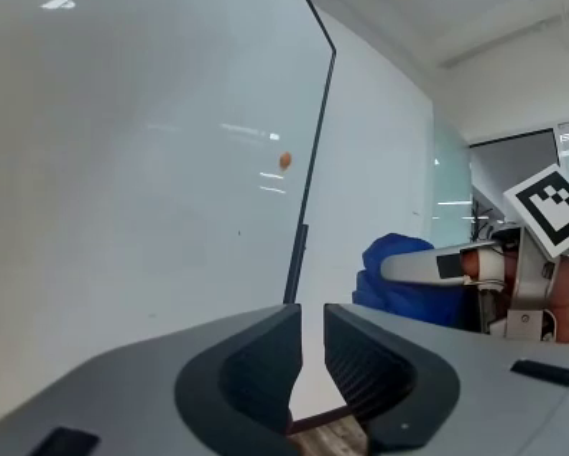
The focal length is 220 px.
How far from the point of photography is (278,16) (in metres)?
0.35

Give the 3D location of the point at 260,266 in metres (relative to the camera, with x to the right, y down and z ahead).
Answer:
(-0.049, 0.079, 0.447)

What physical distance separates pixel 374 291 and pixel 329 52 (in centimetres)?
72.3

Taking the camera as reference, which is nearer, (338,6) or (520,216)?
(520,216)

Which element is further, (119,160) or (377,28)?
(377,28)

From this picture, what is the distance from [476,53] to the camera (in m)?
1.43

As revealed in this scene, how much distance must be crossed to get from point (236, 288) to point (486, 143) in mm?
2699

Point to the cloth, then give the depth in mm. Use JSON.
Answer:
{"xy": [418, 302], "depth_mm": 159}

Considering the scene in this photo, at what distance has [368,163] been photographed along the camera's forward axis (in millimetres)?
1102

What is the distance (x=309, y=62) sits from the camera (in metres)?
0.47

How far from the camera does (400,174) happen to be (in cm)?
122.5

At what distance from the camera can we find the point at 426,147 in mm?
1356

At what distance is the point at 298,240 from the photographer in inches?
21.48

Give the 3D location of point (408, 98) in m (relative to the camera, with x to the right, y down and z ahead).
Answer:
(0.906, -0.954, 1.261)

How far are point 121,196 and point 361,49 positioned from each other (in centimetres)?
158.1

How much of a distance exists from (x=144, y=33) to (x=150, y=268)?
0.29 meters

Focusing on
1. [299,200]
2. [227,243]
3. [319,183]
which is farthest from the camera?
[319,183]

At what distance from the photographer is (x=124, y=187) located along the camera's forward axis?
0.739ft
